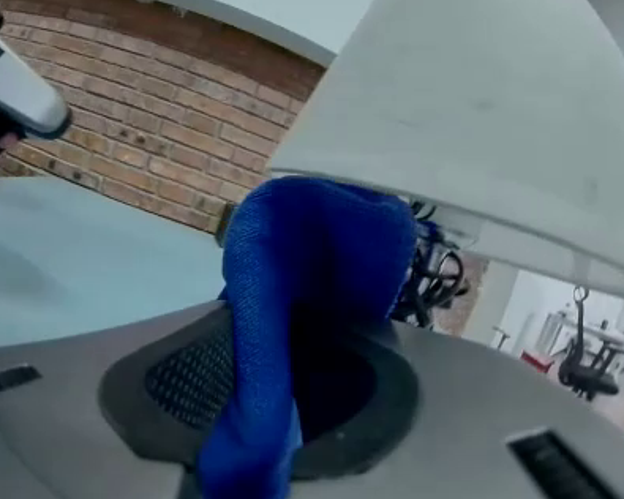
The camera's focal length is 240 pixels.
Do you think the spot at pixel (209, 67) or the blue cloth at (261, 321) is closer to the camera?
blue cloth at (261, 321)
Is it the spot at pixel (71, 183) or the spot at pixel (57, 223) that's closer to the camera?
spot at pixel (57, 223)
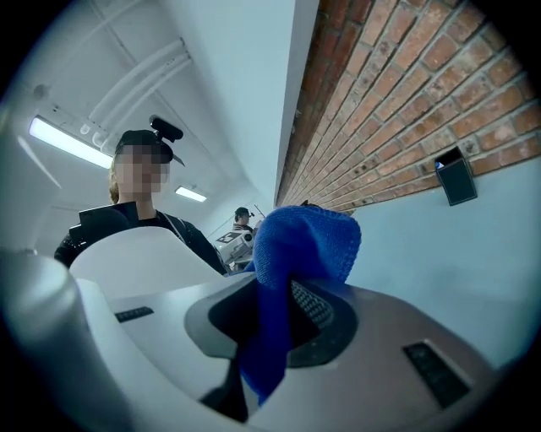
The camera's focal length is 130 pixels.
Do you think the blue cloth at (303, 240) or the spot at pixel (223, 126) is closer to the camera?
blue cloth at (303, 240)
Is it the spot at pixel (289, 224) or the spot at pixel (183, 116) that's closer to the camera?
spot at pixel (289, 224)
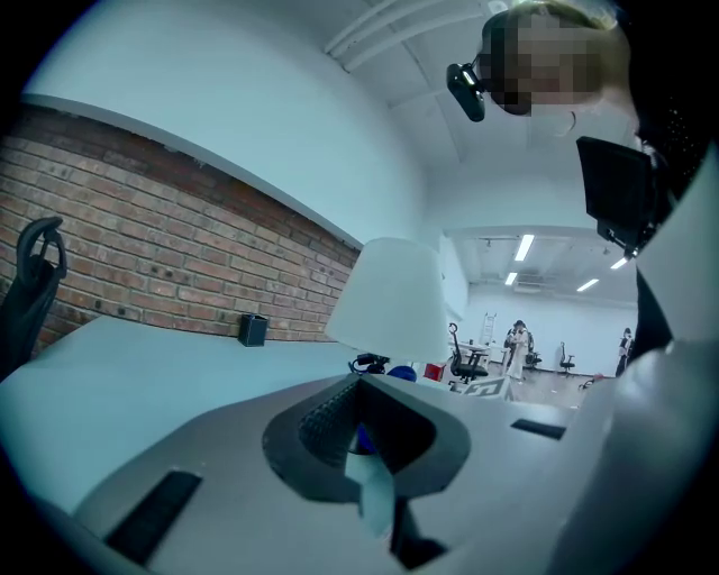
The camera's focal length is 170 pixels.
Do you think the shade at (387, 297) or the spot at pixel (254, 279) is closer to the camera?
shade at (387, 297)
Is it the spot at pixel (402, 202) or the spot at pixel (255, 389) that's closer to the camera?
spot at pixel (255, 389)
